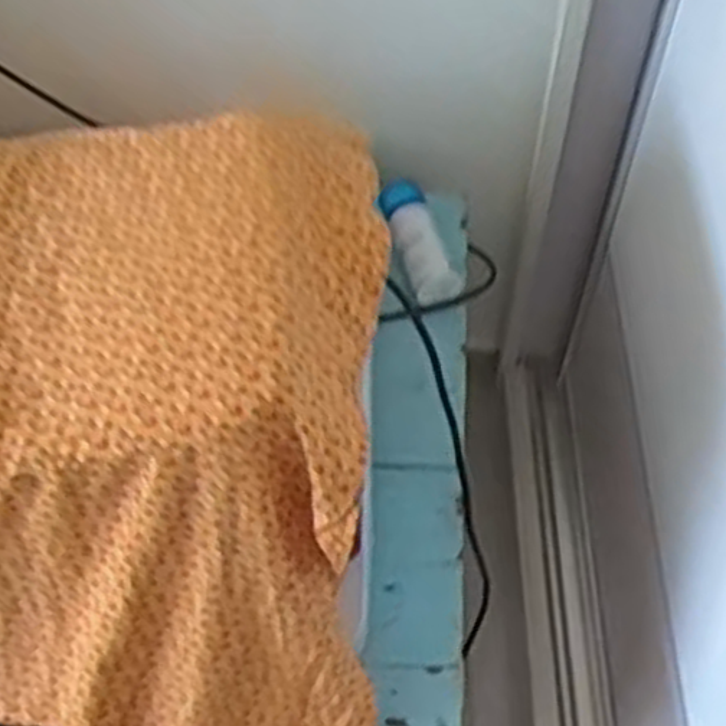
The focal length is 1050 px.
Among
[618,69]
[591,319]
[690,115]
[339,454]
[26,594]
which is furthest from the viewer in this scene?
[591,319]

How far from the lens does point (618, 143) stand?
1018 mm

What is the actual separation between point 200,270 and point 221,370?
77mm

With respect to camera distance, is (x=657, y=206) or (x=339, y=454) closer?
(x=339, y=454)

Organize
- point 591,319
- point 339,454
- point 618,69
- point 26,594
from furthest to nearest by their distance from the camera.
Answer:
1. point 591,319
2. point 618,69
3. point 26,594
4. point 339,454

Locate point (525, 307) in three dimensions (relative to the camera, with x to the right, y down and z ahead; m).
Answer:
(0.206, -0.070, 1.321)

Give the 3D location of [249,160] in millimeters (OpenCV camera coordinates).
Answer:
(-78, -140, 721)

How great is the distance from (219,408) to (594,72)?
550mm

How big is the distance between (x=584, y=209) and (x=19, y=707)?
2.369ft

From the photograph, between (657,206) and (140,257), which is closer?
(140,257)

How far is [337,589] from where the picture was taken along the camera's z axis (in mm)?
776

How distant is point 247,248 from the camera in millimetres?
667

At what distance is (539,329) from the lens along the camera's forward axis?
1.331 meters

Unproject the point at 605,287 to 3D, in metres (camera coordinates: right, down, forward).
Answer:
(0.270, -0.084, 1.152)

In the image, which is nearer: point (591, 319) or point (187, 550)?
point (187, 550)

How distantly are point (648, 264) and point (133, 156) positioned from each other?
1.773 ft

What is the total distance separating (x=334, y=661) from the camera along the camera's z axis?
2.472ft

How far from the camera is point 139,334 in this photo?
0.656 metres

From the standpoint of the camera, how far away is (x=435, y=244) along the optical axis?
101.6 cm

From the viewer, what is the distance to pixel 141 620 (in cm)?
71.3

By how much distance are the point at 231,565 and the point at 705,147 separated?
474mm

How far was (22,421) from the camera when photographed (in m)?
0.657

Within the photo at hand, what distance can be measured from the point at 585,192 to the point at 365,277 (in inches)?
18.60
